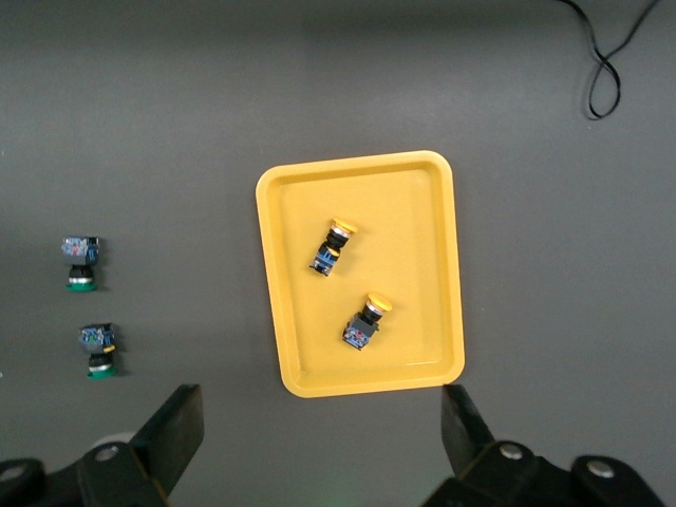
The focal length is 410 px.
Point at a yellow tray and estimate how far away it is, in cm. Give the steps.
Location: (399, 256)
Opposite edges: (351, 159), (374, 391)
Apparent size = √((374 − 351)² + (391 − 159)²) = 233 px
Actual size ≈ 33.4 cm
Distance = focal length × actual size / apparent size = 410 × 33.4 / 233 = 58.8 cm
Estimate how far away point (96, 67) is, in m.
0.560
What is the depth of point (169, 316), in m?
0.612
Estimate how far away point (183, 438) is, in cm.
13.3
